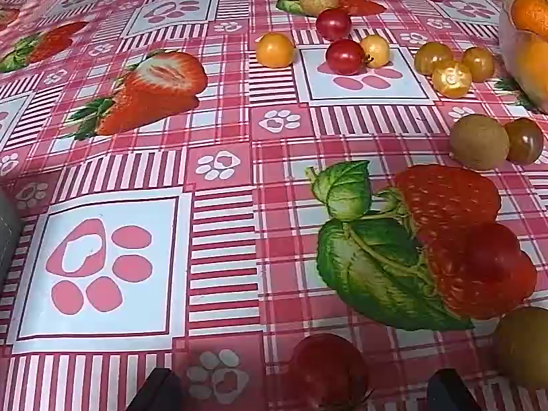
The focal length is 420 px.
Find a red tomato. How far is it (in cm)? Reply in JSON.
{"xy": [327, 374], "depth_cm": 10.9}
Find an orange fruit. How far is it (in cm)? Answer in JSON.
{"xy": [532, 13], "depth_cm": 18.9}
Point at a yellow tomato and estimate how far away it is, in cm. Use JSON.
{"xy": [450, 76], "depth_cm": 19.4}
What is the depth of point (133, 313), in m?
0.136
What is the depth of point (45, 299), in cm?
13.7
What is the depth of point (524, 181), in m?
0.171
